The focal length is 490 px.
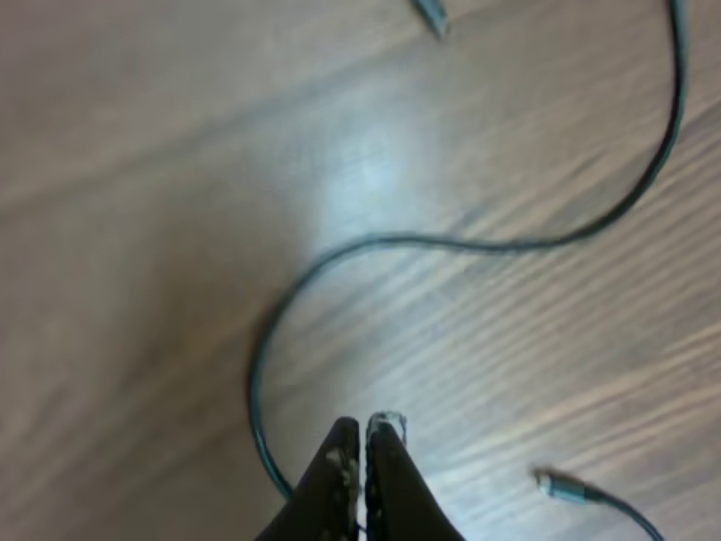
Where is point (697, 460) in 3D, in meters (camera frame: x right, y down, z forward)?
(0.200, 0.113, 0.283)

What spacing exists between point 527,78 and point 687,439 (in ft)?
0.75

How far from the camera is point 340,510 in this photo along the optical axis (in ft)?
0.21

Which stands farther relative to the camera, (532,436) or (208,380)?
(532,436)

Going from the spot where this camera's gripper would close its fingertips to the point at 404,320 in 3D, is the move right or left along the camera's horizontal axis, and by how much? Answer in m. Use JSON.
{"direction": "right", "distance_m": 0.023}

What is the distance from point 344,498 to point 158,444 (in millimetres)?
218

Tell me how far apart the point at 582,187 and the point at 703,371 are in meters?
0.13

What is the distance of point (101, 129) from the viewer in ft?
0.78

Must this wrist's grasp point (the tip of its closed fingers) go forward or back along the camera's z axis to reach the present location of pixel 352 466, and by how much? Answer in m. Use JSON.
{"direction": "back", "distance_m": 0.020}

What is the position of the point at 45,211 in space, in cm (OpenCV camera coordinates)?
(-15.1, -2.8, 23.6)

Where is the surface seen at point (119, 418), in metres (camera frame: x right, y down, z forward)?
(-0.121, 0.074, 0.246)

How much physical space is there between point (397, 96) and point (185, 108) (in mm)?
106

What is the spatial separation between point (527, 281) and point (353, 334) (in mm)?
99

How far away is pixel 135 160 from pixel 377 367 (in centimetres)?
16.0

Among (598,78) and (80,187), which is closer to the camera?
(80,187)

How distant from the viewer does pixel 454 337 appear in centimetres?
26.2

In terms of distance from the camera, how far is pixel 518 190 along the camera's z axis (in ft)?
0.86

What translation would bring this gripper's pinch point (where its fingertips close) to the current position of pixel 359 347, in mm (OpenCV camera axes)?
(-1, 7, 162)

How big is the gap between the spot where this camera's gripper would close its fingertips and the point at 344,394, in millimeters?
165

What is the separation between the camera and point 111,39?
235mm

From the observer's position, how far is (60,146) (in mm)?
235

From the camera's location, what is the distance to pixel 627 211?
0.27 m

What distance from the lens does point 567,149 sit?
263mm

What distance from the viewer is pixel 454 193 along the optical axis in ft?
0.84

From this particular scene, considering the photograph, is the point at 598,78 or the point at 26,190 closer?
the point at 26,190
